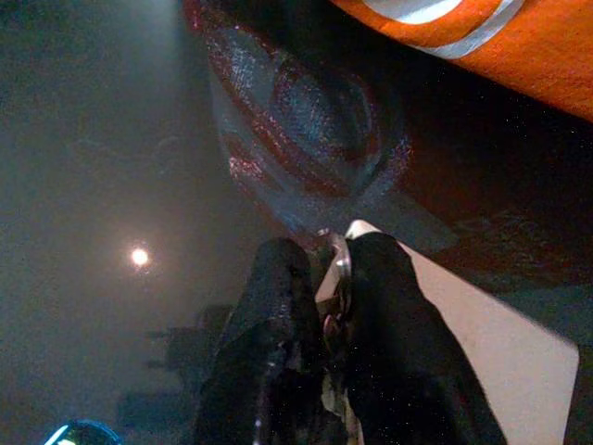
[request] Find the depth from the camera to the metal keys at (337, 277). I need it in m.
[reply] About 0.085 m.
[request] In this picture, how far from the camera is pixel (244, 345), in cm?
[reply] About 6.2 cm.
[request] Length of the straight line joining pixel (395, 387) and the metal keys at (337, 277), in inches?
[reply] About 1.1 in.
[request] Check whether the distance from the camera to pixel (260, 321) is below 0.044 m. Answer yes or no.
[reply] No.
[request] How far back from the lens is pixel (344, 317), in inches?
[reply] About 3.2 in.
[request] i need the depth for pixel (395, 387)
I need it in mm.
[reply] About 62 mm.
